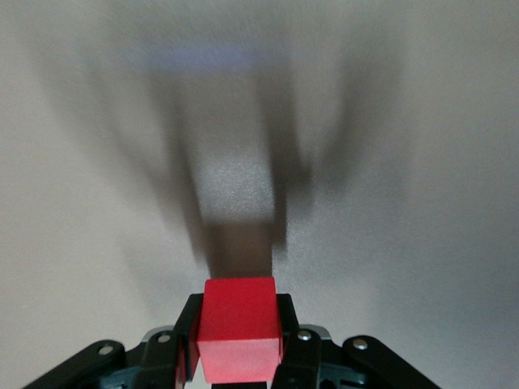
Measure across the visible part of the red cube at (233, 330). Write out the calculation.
Physical size: about 3.4 cm
Opposite edges: (199, 332), (280, 329)
Apparent size = sqrt((280 - 199)^2 + (332 - 329)^2) = 81 px
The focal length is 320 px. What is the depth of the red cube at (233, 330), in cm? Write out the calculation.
Distance from the camera = focal length * physical size / apparent size = 320 * 3.4 / 81 = 13.4 cm
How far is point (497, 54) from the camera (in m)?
0.13
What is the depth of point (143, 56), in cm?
12.1
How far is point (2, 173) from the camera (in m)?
0.14
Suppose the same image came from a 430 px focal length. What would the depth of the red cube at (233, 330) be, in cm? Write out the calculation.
Distance from the camera = focal length * physical size / apparent size = 430 * 3.4 / 81 = 18.0 cm
